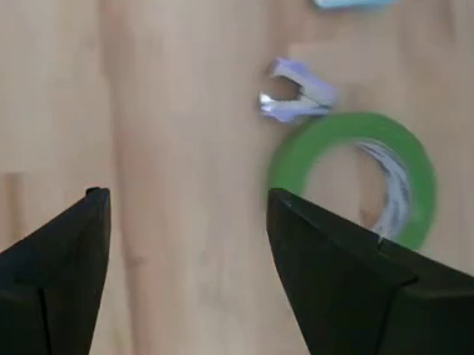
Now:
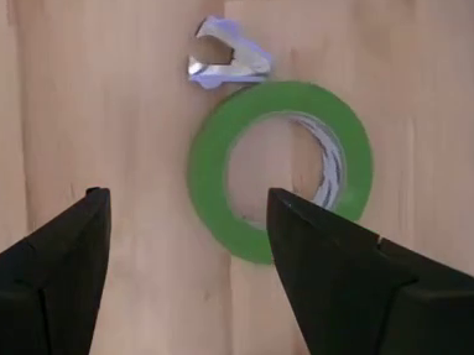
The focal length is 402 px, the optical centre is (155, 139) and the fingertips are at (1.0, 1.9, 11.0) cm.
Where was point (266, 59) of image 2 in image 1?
[330, 94]
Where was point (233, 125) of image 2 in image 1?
[307, 153]
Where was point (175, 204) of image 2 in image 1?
[256, 229]
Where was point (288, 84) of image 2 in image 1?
[354, 115]
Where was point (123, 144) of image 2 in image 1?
[206, 175]
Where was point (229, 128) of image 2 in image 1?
[304, 156]
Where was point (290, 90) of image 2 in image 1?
[355, 120]
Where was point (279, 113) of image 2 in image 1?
[348, 140]
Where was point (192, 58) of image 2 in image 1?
[264, 96]
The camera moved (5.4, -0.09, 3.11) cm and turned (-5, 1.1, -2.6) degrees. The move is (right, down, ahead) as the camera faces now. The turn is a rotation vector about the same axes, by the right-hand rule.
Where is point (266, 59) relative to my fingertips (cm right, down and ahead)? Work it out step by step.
In image 1: (330, 94)
Lens distortion: small
With the camera's turn undone = (330, 94) rotated by (5, -1.1, 2.6) degrees = (326, 66)
Disparity in x = 326 - 266 = 60 px
Pixels from centre = 326 - 155 = 171 px
Depth = (focal length · move right - pixels from centre · move ahead) / disparity = (402 · 5.4 - 171 · 3.11) / 60 = (2170.8 - 531.81) / 60 = 1638.99 / 60 = 27.3 cm
Right of the camera = (x - centre x) · depth / focal length = (266 - 155) · 27.3 / 402 = 7.5 cm
Down from the camera = (y - centre y) · depth / focal length = (59 - 139) · 27.3 / 402 = -5.4 cm
From the fingertips = (right, down, depth) - fingertips = (7.5, -5.4, 27.3) - (1.0, 1.9, 11.0) = (6.5, -7.3, 16.3) cm
Between the fingers? no
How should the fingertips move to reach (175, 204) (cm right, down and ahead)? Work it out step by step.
In image 1: (256, 229)
Lens distortion: small
With the camera's turn undone = (256, 229) rotated by (5, -1.1, 2.6) degrees = (243, 197)
Disparity in x = 243 - 175 = 68 px
Pixels from centre = 243 - 155 = 88 px
Depth = (focal length · move right - pixels from centre · move ahead) / disparity = (402 · 5.4 - 88 · 3.11) / 68 = (2170.8 - 273.68) / 68 = 1897.12 / 68 = 27.9 cm
Right of the camera = (x - centre x) · depth / focal length = (175 - 155) · 27.9 / 402 = 1.4 cm
Down from the camera = (y - centre y) · depth / focal length = (204 - 139) · 27.9 / 402 = 4.5 cm
From the fingertips = (right, down, depth) - fingertips = (1.4, 4.5, 27.9) - (1.0, 1.9, 11.0) = (0.4, 2.6, 16.9) cm
Between the fingers? no
